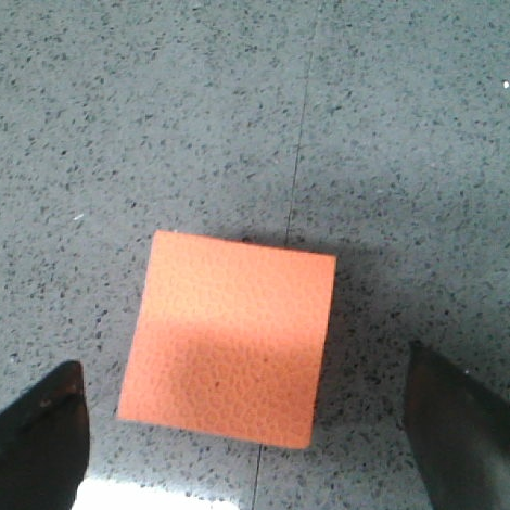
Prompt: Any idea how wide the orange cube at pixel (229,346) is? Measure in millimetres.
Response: 59 millimetres

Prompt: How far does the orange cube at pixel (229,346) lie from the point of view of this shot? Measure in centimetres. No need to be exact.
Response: 17 centimetres

